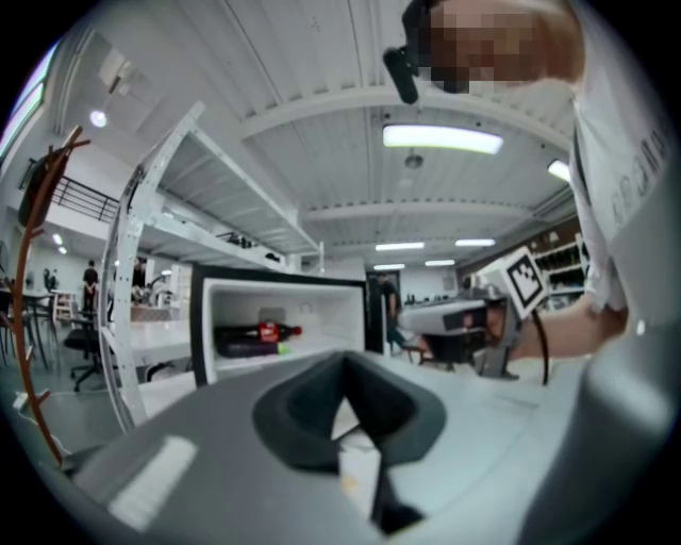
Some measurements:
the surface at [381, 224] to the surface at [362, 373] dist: 12 ft
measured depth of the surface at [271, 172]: 6 ft
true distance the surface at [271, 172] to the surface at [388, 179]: 5 ft
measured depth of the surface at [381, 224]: 12 ft
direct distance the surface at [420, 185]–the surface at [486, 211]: 5 ft
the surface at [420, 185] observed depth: 7 ft
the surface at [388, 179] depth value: 7 ft
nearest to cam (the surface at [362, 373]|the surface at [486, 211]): the surface at [362, 373]
